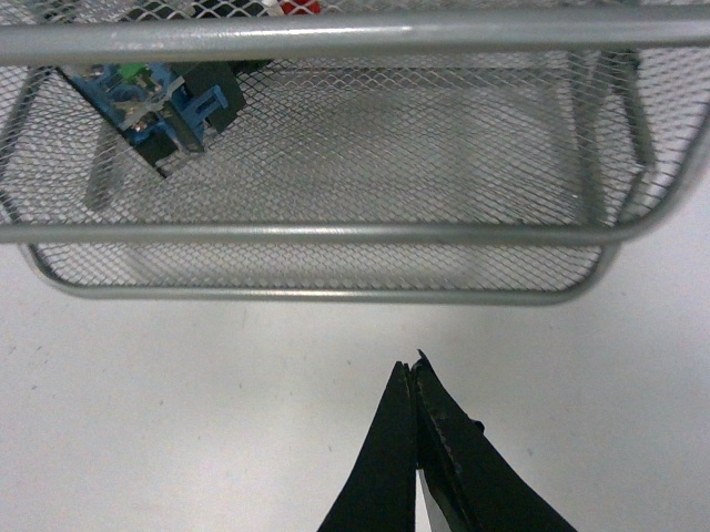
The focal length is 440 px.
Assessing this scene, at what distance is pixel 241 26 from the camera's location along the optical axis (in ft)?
0.28

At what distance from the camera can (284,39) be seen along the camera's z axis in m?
0.09

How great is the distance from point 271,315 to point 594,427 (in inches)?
6.13

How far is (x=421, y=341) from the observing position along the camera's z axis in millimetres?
210

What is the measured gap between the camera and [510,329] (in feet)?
0.68

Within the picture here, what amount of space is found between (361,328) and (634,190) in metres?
0.13

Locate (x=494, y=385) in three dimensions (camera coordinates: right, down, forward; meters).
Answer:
(0.063, 0.052, 0.199)

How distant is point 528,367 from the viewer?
20.1cm

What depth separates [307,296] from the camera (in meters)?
0.20

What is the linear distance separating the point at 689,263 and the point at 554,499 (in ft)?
0.43

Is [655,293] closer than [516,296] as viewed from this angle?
No

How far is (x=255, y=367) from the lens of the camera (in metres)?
0.21

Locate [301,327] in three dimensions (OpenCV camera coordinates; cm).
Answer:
(-2.7, 2.8, 21.9)

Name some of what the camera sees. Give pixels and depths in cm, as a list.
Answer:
- counter (168, 400): 21.2 cm
- button (168, 93): 13.0 cm
- rack (334, 233): 14.3 cm

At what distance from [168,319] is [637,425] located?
225mm

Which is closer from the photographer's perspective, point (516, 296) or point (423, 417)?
point (423, 417)

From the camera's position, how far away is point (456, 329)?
21.1cm

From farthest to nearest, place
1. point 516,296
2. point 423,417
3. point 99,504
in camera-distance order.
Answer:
point 99,504 → point 516,296 → point 423,417
